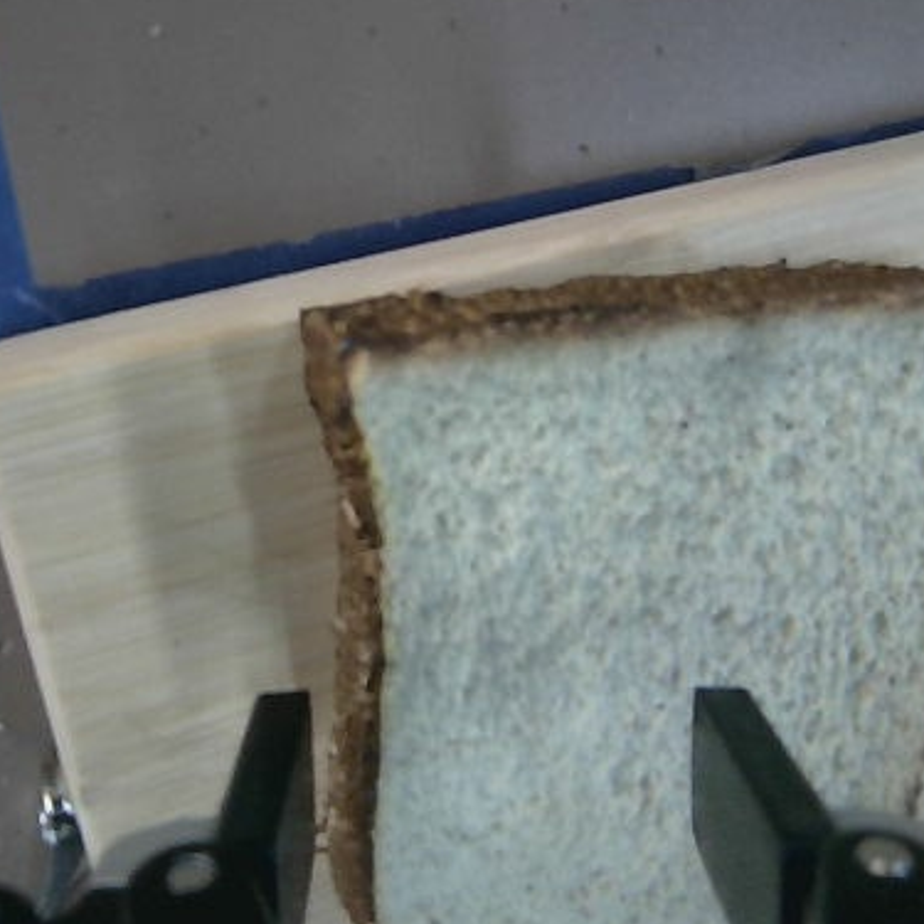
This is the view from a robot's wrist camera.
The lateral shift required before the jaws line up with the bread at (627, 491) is 1.7cm to the right.
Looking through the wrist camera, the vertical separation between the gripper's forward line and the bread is 3.7cm up.
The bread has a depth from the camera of 15.8cm.
